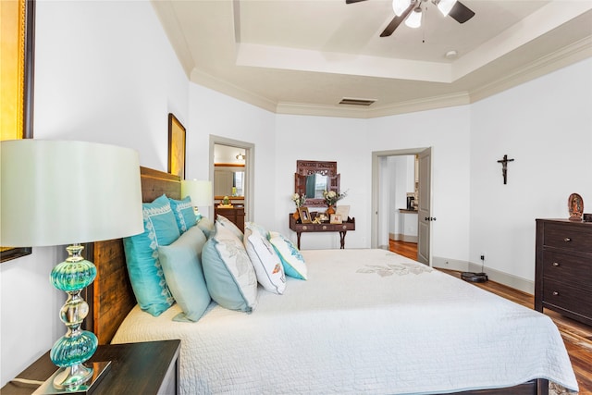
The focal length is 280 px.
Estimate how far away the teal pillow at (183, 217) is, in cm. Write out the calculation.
Edge pixels: (169, 198), (181, 233)
Real span ≈ 28.1 cm
Apparent span = √((181 - 169)² + (233 - 198)²) = 37 px
Distance from the camera = focal length · real span / apparent span = 280 · 28.1 / 37 = 212.6 cm
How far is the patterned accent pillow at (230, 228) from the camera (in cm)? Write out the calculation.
Edge pixels: (215, 221), (243, 234)
Real span ≈ 23.8 cm
Apparent span = √((243 - 215)² + (234 - 221)²) = 31 px
Distance from the camera = focal length · real span / apparent span = 280 · 23.8 / 31 = 215.0 cm
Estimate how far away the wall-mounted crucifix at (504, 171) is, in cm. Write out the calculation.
Edge pixels: (511, 158), (503, 184)
Real span ≈ 36.8 cm
Apparent span = √((511 - 503)² + (184 - 158)²) = 27 px
Distance from the camera = focal length · real span / apparent span = 280 · 36.8 / 27 = 381.6 cm
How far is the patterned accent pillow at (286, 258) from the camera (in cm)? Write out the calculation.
Edge pixels: (276, 232), (300, 279)
Real span ≈ 37.4 cm
Apparent span = √((300 - 276)² + (279 - 232)²) = 53 px
Distance from the camera = focal length · real span / apparent span = 280 · 37.4 / 53 = 197.6 cm
